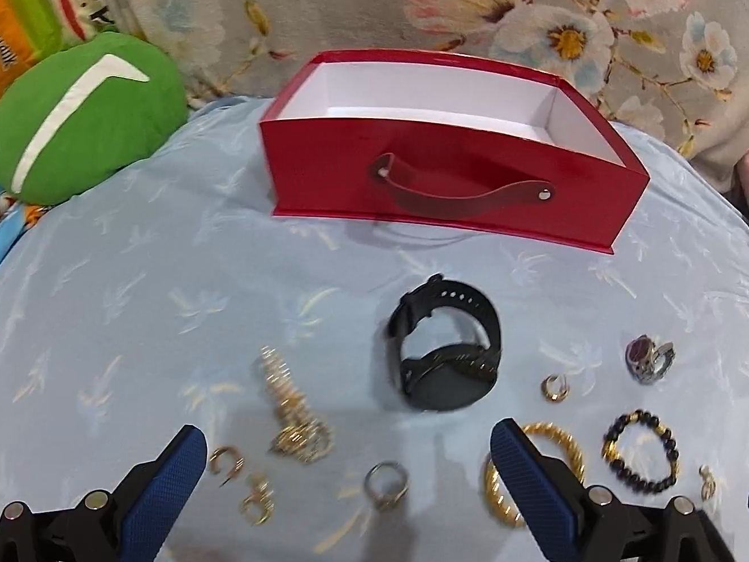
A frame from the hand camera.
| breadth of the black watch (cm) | 5.9 |
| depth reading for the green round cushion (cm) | 34.9 |
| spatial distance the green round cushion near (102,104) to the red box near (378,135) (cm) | 45.3 |
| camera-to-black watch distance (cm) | 15.7 |
